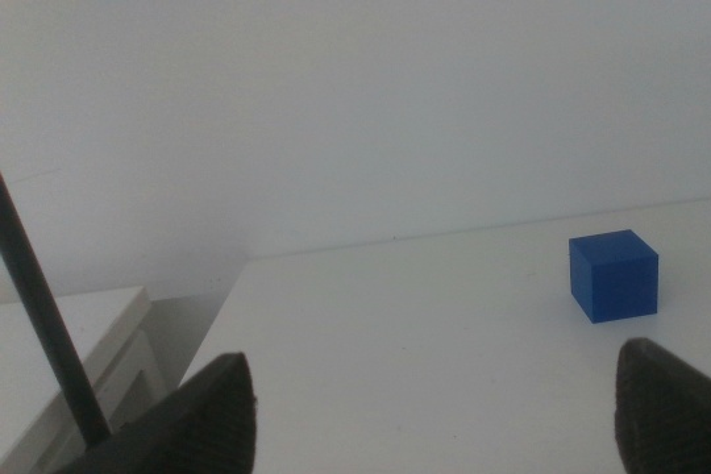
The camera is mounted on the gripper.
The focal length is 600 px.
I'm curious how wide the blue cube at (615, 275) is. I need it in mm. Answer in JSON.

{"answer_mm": 65}

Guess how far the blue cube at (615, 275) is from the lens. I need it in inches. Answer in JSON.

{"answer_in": 16.7}

